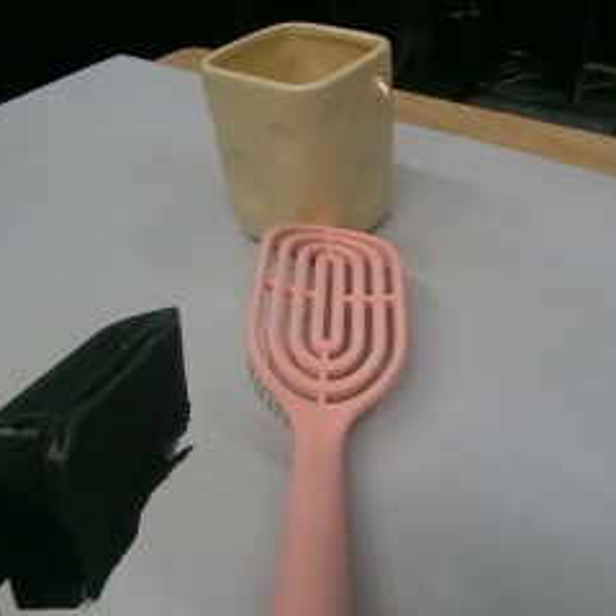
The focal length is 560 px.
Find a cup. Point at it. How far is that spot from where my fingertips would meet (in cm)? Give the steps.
Where the fingertips would meet: at (410, 340), depth ~ 11.2 cm
Cup: at (304, 127), depth ~ 27.2 cm
Ahead = object depth - fingertip depth = 27.2 - 11.2 = 16.0 cm
Right of the fingertips ~ -3.9 cm
Down from the fingertips ~ -9.4 cm
Total distance = sqrt(ahead**2 + right**2 + down**2) = sqrt(16.0**2 + (-3.9)**2 + (-9.4)**2) = 19.0 cm
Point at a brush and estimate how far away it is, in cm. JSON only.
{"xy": [329, 319], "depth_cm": 26.3}
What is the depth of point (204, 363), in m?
0.29
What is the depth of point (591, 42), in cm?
154.4
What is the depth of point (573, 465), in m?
0.23
